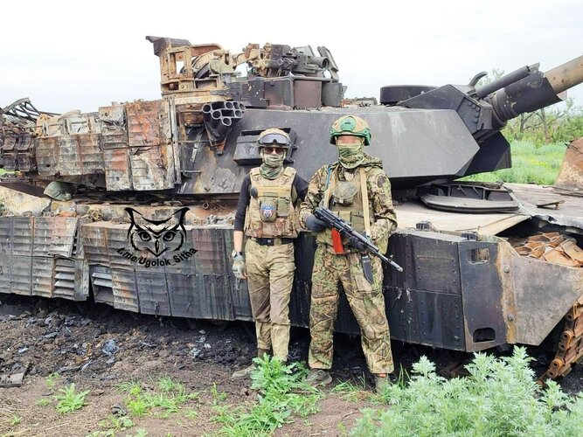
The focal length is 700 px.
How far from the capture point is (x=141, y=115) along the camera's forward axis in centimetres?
703

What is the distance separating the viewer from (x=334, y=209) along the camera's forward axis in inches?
215

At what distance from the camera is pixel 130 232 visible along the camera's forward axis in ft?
22.7

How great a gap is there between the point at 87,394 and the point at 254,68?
154 inches

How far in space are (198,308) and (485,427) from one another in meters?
3.85

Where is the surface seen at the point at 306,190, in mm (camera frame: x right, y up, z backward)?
(123, 227, -5773)

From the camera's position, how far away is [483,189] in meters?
6.79

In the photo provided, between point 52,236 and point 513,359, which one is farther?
point 52,236

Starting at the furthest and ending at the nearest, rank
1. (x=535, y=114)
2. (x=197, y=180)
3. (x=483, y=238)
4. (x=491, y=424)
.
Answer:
(x=535, y=114)
(x=197, y=180)
(x=483, y=238)
(x=491, y=424)

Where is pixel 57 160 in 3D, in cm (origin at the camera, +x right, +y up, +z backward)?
(-258, 64, -770)

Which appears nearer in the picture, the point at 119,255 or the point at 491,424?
the point at 491,424

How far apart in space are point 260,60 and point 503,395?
508cm

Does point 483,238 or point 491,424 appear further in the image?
point 483,238

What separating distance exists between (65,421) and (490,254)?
3.30 m

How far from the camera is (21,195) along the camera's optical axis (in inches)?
319

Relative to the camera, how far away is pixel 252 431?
4629 millimetres

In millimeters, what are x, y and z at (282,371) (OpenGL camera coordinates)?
(-69, -1211, -5520)

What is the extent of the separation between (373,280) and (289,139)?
5.78 feet

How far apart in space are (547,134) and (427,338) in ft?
80.5

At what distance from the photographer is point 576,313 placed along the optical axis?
5.04m

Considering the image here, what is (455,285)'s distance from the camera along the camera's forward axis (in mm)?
5234

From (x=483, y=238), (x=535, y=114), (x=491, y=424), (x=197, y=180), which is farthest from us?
(x=535, y=114)

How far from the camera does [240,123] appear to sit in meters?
6.88
